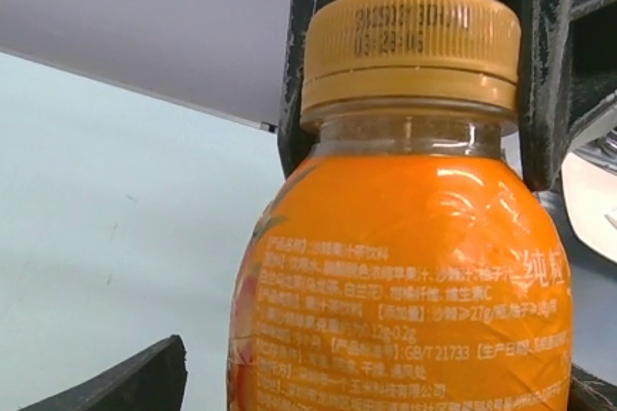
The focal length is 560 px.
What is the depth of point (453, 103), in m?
0.09
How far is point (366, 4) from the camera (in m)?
0.09
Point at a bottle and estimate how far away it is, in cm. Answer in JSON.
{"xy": [399, 361], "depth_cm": 7.8}
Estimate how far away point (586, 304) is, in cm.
70.2
